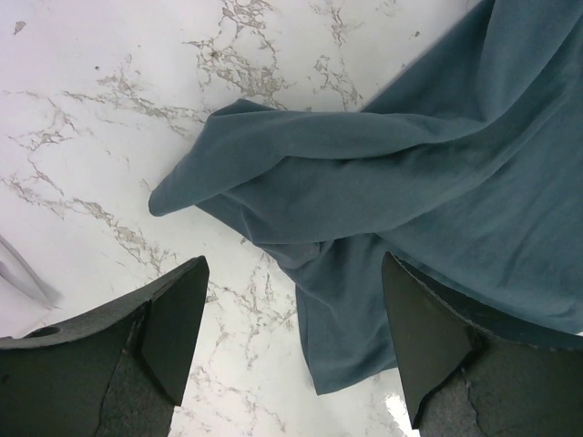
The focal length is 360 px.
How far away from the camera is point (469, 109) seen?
8.90 inches

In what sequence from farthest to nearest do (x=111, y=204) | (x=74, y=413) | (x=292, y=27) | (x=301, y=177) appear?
(x=111, y=204) → (x=292, y=27) → (x=301, y=177) → (x=74, y=413)

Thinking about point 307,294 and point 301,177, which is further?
point 307,294

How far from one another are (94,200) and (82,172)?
0.024 metres

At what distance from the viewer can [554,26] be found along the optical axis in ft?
0.656

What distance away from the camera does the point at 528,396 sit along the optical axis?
0.057 meters

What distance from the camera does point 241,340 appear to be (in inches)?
12.10

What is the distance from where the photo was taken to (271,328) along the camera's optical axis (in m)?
0.304

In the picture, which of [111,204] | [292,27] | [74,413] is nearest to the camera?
[74,413]

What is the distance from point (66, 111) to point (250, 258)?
18.2 centimetres

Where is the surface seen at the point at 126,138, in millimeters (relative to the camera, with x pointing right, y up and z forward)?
(-132, 63, 275)

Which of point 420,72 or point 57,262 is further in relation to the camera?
point 57,262

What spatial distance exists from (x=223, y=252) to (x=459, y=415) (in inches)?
9.19

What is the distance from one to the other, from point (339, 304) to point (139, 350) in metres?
0.192

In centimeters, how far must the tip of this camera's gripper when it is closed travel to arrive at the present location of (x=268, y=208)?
9.0

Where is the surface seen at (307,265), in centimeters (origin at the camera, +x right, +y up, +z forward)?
(0.8, -3.3, 26.0)

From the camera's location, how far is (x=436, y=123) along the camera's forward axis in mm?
222

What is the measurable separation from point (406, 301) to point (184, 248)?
21.8cm

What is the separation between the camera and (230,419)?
1.066 feet

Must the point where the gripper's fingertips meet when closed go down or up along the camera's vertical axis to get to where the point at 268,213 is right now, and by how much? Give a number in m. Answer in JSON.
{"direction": "up", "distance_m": 0.023}

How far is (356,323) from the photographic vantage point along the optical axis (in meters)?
0.271

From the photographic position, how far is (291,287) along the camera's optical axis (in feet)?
0.968

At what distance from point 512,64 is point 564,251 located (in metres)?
0.151

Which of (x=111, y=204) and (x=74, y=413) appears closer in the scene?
(x=74, y=413)

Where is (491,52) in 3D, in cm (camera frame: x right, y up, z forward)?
(11.7, 10.1, 21.2)

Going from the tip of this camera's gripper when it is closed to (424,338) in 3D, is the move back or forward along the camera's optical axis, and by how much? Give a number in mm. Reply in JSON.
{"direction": "back", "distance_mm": 50}

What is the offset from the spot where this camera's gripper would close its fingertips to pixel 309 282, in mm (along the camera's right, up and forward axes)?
(11, -28, 115)
